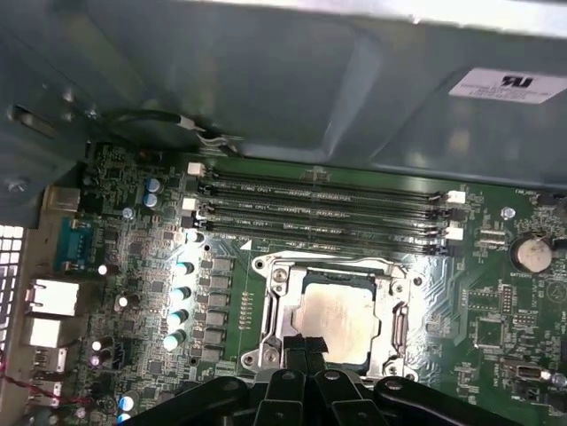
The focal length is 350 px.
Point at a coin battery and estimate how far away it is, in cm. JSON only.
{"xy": [531, 253], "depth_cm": 20.6}
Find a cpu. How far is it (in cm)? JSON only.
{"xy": [338, 318], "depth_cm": 20.0}
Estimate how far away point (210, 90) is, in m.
0.138
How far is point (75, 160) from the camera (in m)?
0.167
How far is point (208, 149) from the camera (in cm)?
21.0
